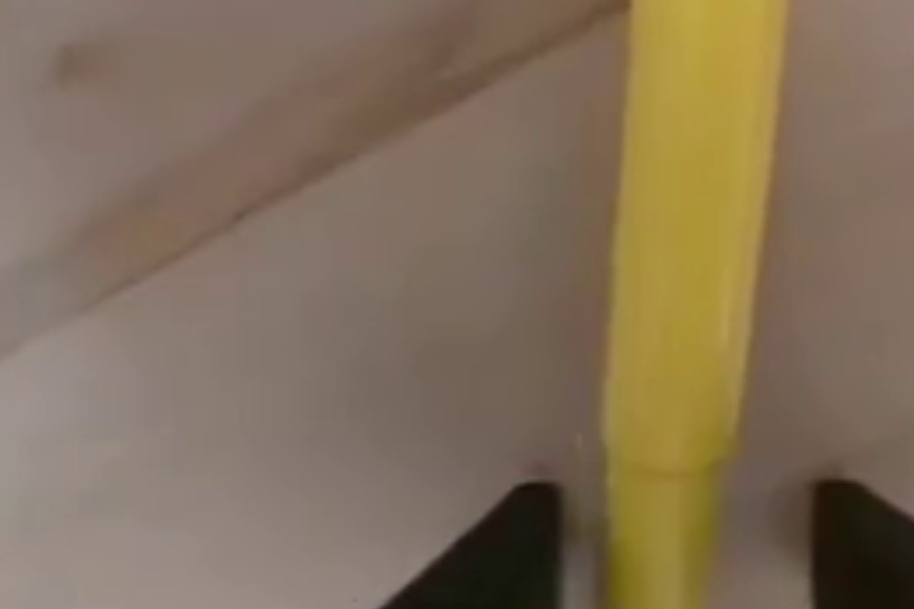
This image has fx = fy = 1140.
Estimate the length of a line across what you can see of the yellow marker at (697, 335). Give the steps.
Actual span ≈ 1.0 cm
Endpoints: (616, 329), (748, 340)
Span in the image = √((748 − 616)² + (340 − 329)²) = 132 px
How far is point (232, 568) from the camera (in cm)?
10.8
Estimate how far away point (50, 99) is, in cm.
9.1
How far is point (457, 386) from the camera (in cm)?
10.1
